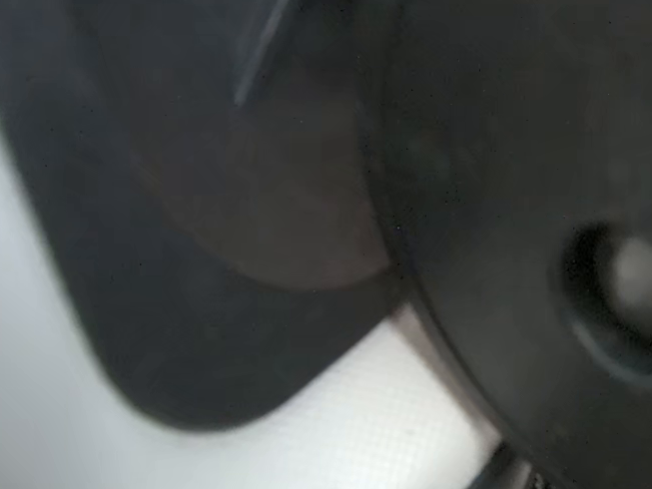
How far off is the point at <185, 373> from the point at <346, 382>? (in cm)
Answer: 1.8 centimetres
How far off is the point at <121, 211> from the point at <228, 403>? (in cm)
Answer: 1.9 centimetres
How far off is the point at <249, 428> from the point at <216, 222>? (in cm)
Answer: 1.9 centimetres
Distance of the point at <216, 222> from the lens?
A. 3.7 centimetres
B. 6.7 centimetres
Answer: B.
